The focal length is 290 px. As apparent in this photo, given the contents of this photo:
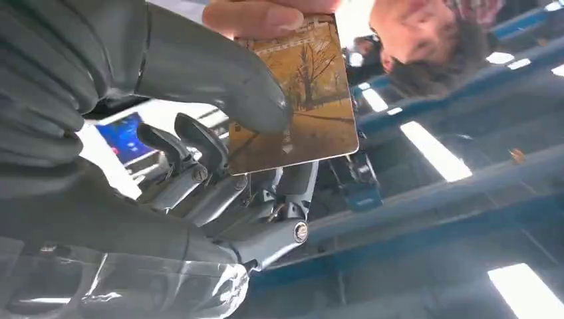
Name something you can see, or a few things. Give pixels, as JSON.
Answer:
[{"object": "card", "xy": [303, 100]}]

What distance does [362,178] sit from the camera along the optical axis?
212.1 cm

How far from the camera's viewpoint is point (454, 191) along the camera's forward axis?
82.69 inches
